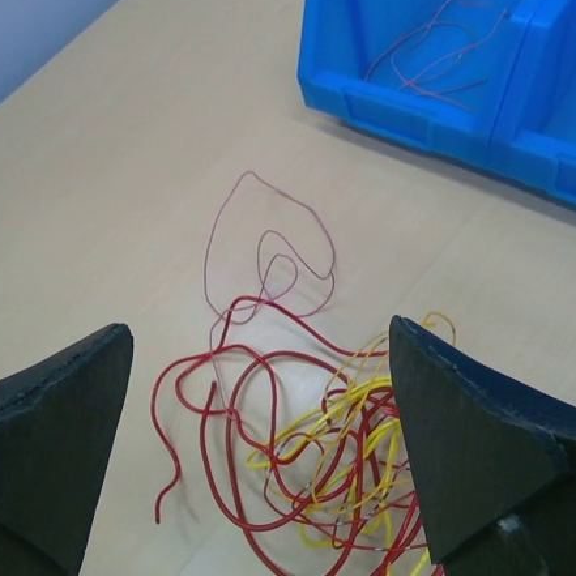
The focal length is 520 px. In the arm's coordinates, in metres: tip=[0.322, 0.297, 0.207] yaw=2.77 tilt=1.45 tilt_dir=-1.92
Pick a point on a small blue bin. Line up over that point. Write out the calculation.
Small blue bin: pixel (545, 79)
Where the gripper would land: (345, 456)
Gap right in the image: about 0.147 m
Gap up in the image: about 0.196 m
Image right, in the arm's axes = (cos(yaw), sin(yaw)) = (cos(2.77), sin(2.77)) = (-0.932, 0.363)
Image up, in the arm's axes = (-sin(yaw), cos(yaw)) = (-0.363, -0.932)
Move = gap right * image right + gap up * image up = 0.147 * (-0.932, 0.363) + 0.196 * (-0.363, -0.932) = (-0.208, -0.129) m
Goal = tip + move = (0.322, 0.297) + (-0.208, -0.129) = (0.114, 0.168) m
Distance to move = sqrt((-0.208)^2 + (-0.129)^2) = 0.245 m
Already lined up (within 0.02 m)? 0.245 >= 0.02, so no
